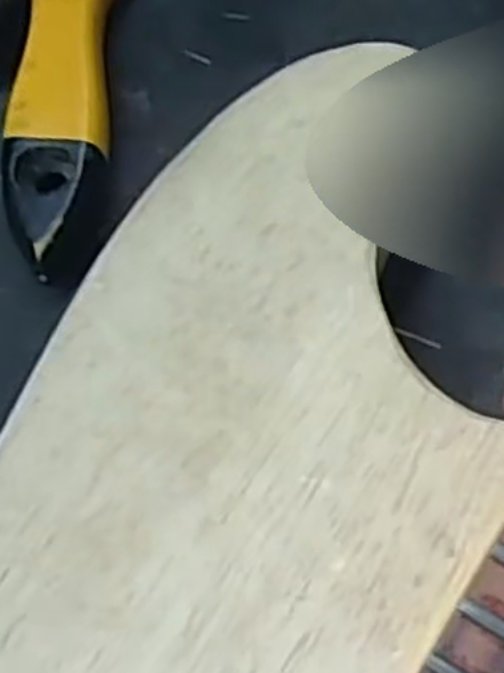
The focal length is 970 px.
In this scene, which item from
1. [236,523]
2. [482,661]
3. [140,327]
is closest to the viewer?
[482,661]

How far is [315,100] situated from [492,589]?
0.408 feet

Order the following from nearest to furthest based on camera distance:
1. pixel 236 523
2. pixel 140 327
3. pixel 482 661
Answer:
pixel 482 661, pixel 236 523, pixel 140 327

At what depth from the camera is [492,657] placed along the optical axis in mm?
173

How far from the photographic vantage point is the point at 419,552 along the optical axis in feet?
0.621

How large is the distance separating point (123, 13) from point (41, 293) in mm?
96

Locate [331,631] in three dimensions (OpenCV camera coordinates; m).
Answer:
(0.015, 0.055, 0.184)

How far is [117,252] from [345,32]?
0.121 meters

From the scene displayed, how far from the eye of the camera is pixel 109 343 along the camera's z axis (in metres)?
0.215

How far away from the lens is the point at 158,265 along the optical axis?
8.74 inches

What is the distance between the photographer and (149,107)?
0.287 meters

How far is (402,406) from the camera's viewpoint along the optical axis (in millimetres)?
202

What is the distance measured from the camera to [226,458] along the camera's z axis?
0.658 ft

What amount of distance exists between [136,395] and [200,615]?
4.8 centimetres

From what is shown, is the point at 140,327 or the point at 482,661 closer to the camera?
the point at 482,661

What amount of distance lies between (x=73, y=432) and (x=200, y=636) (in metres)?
0.049

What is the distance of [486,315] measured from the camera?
0.249 metres

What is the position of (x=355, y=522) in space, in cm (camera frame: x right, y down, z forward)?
(2.1, 3.7, 19.3)

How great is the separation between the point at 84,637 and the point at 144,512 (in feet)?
0.083

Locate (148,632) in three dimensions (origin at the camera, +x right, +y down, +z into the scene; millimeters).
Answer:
(-19, 55, 187)

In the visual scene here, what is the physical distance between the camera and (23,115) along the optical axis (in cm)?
26.8

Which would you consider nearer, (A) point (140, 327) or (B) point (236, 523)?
(B) point (236, 523)
